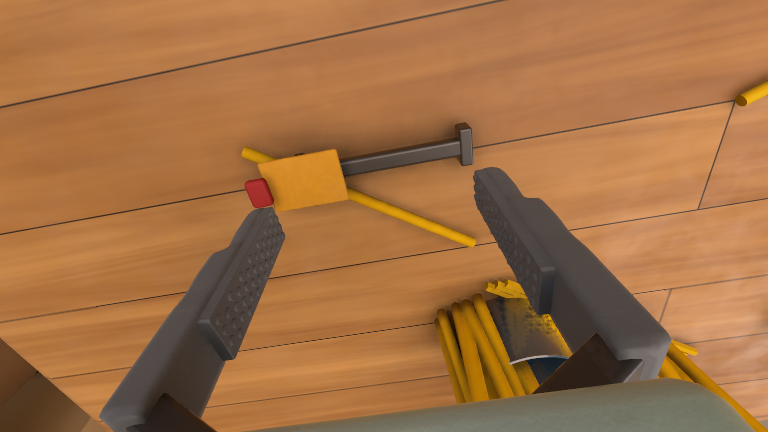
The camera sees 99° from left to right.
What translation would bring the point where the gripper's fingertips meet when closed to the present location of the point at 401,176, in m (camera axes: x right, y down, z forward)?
(0.019, -0.030, 0.149)

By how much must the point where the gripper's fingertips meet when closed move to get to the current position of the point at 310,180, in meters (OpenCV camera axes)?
(-0.052, -0.022, 0.112)

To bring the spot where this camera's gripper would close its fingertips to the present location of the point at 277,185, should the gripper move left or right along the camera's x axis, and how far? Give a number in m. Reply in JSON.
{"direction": "left", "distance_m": 0.077}

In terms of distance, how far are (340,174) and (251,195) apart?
6.8cm

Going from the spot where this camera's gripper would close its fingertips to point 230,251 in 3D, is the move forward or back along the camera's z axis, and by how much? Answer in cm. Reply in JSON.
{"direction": "back", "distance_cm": 2.8}

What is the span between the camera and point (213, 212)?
0.297 meters

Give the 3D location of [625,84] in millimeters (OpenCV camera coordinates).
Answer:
(184, -100, 250)

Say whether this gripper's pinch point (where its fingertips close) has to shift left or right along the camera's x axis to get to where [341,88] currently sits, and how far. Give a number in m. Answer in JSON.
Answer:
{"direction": "left", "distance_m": 0.028}

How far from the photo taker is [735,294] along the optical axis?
14.31 inches

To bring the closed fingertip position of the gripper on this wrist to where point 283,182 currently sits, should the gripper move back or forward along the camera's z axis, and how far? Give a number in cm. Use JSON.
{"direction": "forward", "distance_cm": 11.2}

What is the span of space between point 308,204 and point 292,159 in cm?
3.8

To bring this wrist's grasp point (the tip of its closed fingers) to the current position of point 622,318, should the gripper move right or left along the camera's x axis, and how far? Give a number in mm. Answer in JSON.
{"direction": "right", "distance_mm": 48}

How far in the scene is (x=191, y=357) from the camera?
78mm

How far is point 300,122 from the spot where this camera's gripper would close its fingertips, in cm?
15.5

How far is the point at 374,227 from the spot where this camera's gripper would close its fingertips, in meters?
0.175

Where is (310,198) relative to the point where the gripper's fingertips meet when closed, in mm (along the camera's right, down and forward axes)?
(-53, -9, 120)

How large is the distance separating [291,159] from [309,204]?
38 millimetres

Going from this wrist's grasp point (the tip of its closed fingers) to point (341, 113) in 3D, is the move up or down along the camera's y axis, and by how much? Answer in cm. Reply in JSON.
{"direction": "up", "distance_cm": 7.5}

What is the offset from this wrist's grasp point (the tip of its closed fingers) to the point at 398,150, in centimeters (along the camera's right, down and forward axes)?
(1.5, -4.6, 11.6)

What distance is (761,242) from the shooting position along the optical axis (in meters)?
0.328
